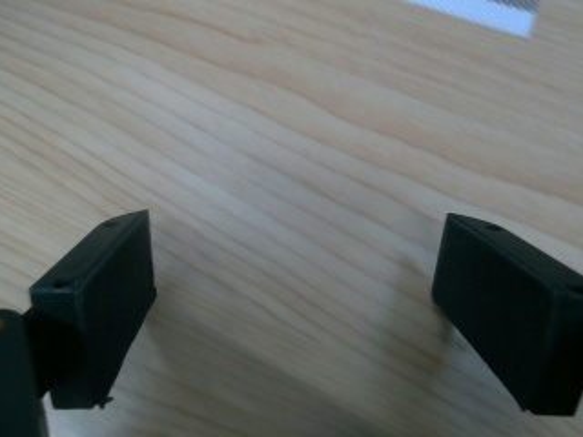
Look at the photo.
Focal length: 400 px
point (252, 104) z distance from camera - 132 millimetres
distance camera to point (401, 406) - 97 millimetres
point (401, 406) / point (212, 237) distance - 65 millimetres
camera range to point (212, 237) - 112 millimetres
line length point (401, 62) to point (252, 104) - 55 millimetres
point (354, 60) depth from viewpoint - 142 millimetres
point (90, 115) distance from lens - 127 millimetres
